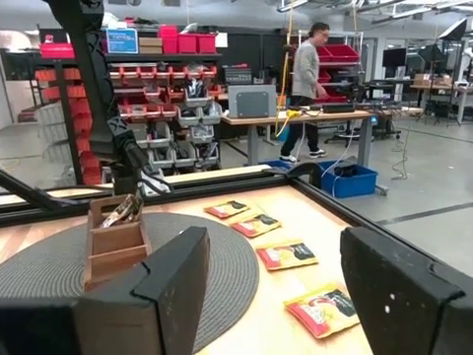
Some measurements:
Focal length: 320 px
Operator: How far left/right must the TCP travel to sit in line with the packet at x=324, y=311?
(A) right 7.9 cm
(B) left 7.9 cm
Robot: A
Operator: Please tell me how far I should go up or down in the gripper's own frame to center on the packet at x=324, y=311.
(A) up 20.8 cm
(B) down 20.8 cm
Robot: B
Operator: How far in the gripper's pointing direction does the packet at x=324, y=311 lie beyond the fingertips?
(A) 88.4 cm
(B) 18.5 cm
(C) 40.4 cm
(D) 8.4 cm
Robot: B
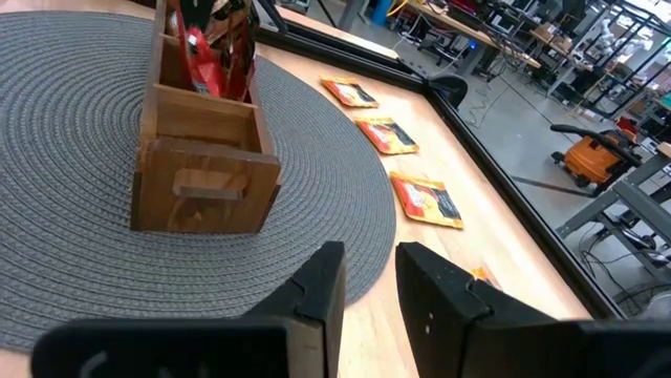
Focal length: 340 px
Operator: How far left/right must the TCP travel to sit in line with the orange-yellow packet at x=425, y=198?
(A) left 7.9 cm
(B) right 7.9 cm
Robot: B
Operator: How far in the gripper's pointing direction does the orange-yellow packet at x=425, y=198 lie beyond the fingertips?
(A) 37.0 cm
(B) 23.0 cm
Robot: B
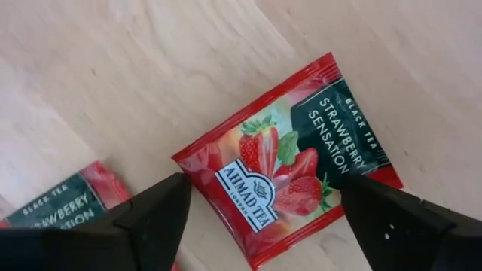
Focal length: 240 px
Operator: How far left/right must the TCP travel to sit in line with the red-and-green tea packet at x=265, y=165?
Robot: Left 0.3 cm
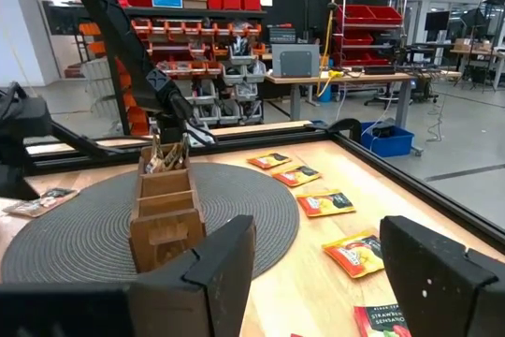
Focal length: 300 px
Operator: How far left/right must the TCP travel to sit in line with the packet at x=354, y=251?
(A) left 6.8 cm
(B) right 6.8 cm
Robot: B
